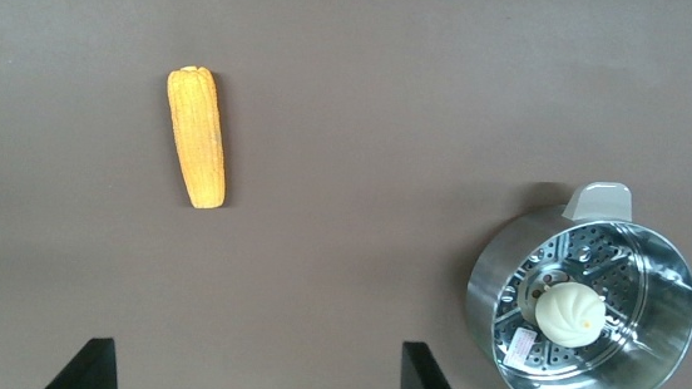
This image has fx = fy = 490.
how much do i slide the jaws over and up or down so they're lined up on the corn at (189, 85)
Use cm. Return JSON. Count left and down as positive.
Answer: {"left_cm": 9.6, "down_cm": -11.3}
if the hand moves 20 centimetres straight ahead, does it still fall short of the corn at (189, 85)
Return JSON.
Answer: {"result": true}
